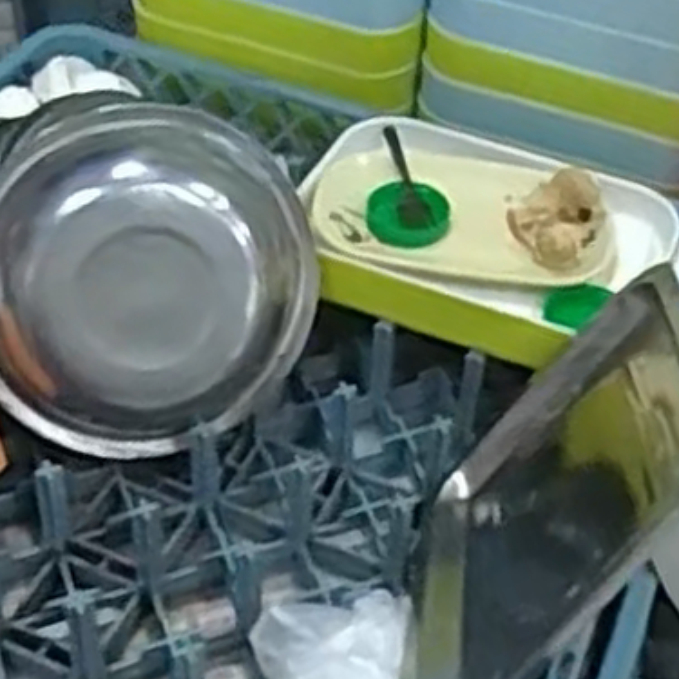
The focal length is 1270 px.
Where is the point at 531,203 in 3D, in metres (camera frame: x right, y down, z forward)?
(0.119, -0.084, 0.776)

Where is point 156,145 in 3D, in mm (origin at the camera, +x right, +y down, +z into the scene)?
(-97, -103, 676)

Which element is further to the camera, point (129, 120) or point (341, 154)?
point (341, 154)

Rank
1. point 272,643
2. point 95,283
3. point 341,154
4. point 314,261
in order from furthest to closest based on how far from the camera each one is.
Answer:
point 341,154 > point 314,261 > point 95,283 > point 272,643

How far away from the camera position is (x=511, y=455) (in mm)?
670

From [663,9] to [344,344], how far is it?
0.289 meters

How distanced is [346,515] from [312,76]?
1.078 feet

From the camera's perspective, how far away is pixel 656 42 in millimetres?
774

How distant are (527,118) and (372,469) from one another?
27.2 cm

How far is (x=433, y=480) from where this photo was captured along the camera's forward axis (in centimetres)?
71.6

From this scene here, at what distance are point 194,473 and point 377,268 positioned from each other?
0.152m

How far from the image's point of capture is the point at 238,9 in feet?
2.822

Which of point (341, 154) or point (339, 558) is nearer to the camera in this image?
point (339, 558)

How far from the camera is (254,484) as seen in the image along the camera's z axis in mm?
726

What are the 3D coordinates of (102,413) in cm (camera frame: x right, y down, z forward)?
(-12.1, 3.6, 67.3)

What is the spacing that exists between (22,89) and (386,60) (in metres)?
0.244

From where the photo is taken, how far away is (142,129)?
672 mm

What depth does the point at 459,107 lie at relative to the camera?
0.870 m

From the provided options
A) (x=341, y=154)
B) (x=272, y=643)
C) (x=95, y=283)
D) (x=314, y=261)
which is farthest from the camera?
(x=341, y=154)

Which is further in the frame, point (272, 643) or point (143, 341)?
point (143, 341)

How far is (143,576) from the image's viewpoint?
0.684 m

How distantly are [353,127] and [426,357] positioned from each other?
15.5cm

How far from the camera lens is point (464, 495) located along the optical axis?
689 mm
